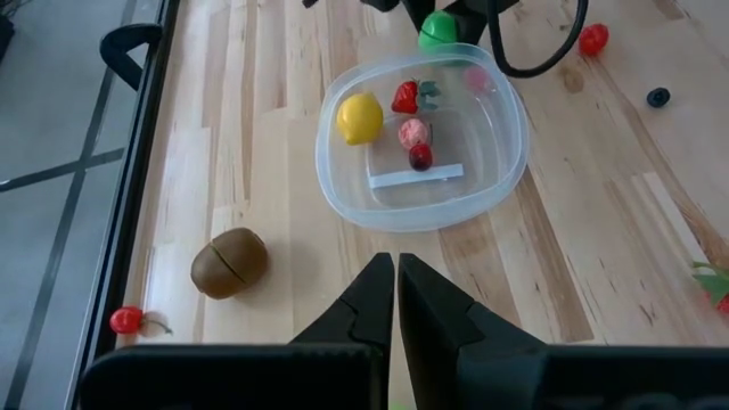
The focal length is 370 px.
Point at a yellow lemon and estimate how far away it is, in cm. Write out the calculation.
Position in the image: (359, 120)
Opposite edges: (359, 93), (359, 145)
Size in the image = 145 − 93 = 52 px
Real size ≈ 4.7 cm
Depth = focal length × real size ÷ size in the image = 370 × 4.7 ÷ 52 = 33.4 cm
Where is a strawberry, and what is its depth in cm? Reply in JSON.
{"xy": [407, 97], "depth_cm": 34.4}
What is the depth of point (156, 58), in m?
0.514
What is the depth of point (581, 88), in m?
0.330
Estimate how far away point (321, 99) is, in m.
0.403
